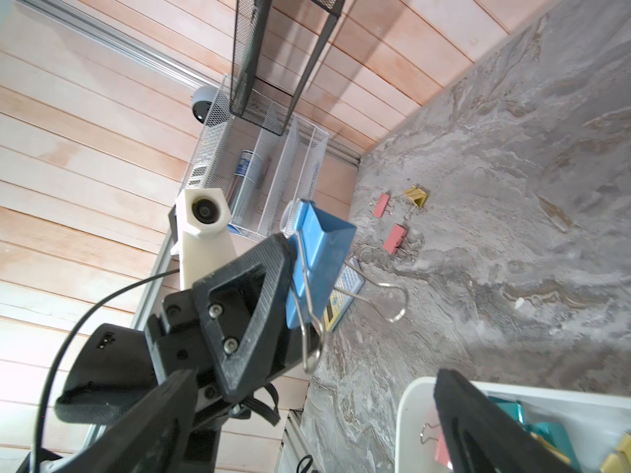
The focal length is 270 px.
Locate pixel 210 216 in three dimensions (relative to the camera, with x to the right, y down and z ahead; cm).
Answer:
(-7.6, -1.4, 19.2)

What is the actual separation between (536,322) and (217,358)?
0.297 m

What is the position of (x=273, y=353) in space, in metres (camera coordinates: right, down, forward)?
(-0.021, 0.054, 0.133)

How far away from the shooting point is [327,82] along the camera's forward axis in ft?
2.224

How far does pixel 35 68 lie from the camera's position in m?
0.599

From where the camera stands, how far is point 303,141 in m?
0.787

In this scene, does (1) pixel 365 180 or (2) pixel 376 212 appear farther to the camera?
(1) pixel 365 180

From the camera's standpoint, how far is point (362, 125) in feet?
2.547

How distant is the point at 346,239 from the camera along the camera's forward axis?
4.20 inches

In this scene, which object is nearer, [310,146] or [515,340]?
[515,340]

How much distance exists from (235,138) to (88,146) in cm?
33.4

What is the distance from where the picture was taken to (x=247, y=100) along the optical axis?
0.628m

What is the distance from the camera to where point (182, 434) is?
0.286 ft

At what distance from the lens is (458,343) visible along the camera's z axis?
0.333 m

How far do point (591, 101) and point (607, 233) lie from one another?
0.140 metres

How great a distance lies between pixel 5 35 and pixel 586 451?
113.3cm

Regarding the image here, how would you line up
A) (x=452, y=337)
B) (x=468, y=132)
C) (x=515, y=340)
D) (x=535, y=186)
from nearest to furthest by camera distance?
(x=515, y=340)
(x=535, y=186)
(x=452, y=337)
(x=468, y=132)

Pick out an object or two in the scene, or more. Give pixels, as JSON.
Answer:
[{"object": "clip", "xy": [317, 253]}]
